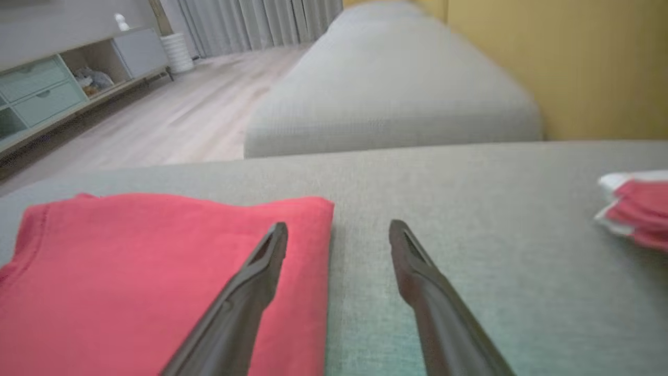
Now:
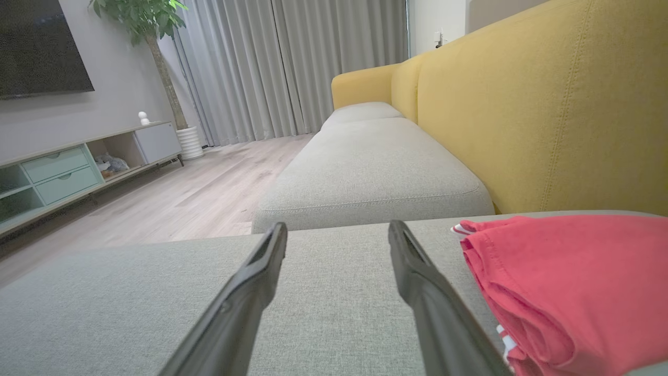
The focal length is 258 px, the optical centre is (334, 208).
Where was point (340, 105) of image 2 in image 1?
[349, 3]
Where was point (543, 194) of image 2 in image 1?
[617, 117]
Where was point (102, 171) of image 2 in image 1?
[84, 87]
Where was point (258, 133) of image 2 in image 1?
[254, 41]
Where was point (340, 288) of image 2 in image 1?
[353, 242]
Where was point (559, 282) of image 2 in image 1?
out of view
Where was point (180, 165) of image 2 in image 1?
[170, 80]
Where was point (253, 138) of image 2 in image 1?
[249, 47]
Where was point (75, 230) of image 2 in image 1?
[66, 153]
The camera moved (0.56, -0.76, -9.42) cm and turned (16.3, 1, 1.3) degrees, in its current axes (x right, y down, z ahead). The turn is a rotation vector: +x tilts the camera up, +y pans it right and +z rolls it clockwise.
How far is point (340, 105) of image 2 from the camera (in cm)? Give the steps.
Match in image 1: (349, 3)
Lens distortion: small
With the camera's turn undone = (349, 3) rotated by (-16.3, -1, -1.3) degrees = (339, 103)
Parallax in y = 103 - 105 = -2 px, too small to triangulate
Depth by eye ≈ 276.3 cm
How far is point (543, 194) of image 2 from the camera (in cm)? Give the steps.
Match in image 1: (617, 117)
Lens distortion: too large to triangulate
Depth by eye ≈ 46.7 cm
